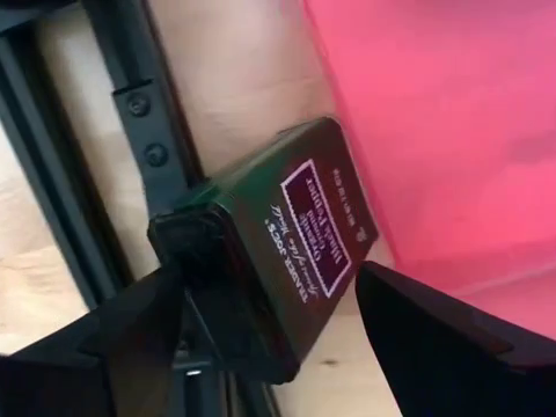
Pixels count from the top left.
Please say if the red tray @ (461, 127) is on the left or right of the tool.
Answer:
The answer is right.
Estimate how far from the lens the dark green spice tin @ (293, 261) is. A rough figure will do.
Answer:
About 4 inches from the camera.
would 1 inch of forward travel leave the gripper short of the red tray @ (461, 127)
Reply YES or NO.
Answer:
YES
